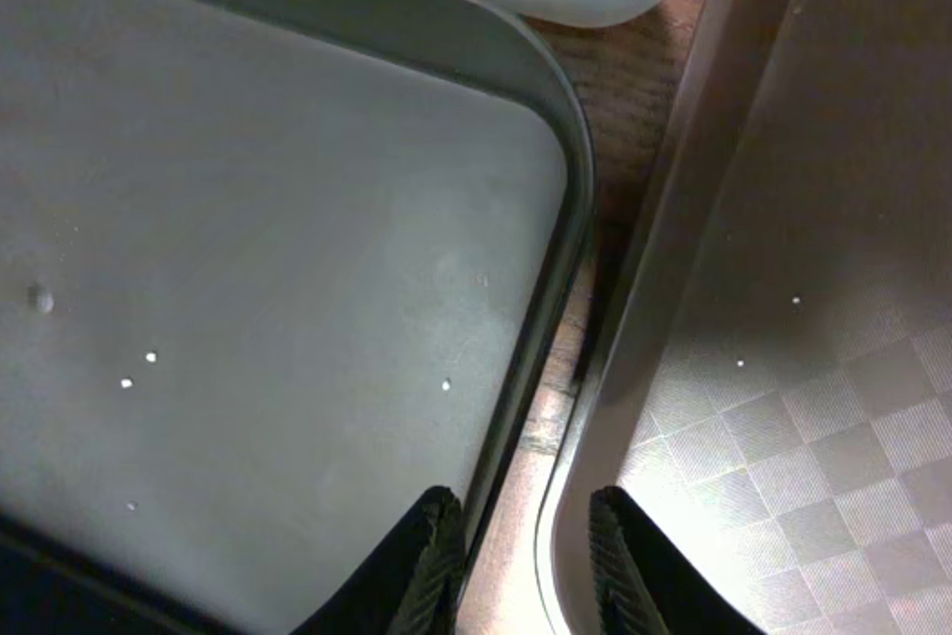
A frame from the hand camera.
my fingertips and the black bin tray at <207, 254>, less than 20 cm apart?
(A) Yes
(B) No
A
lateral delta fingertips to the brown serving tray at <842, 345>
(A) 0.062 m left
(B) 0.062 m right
B
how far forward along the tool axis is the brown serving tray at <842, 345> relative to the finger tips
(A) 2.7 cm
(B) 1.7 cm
A
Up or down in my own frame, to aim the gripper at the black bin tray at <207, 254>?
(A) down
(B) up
B
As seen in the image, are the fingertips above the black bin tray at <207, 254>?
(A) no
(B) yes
A
